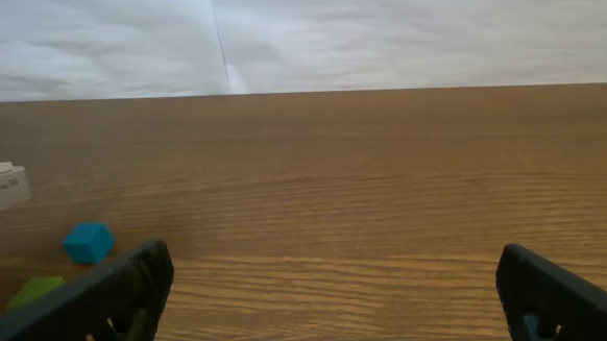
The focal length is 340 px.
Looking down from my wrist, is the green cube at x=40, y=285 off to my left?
yep
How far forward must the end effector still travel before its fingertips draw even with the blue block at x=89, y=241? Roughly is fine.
16 centimeters
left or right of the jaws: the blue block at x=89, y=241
left
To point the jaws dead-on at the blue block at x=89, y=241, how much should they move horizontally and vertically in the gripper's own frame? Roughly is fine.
left: 23 centimeters, then down: 14 centimeters
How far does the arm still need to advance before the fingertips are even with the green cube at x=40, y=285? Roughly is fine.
11 centimeters
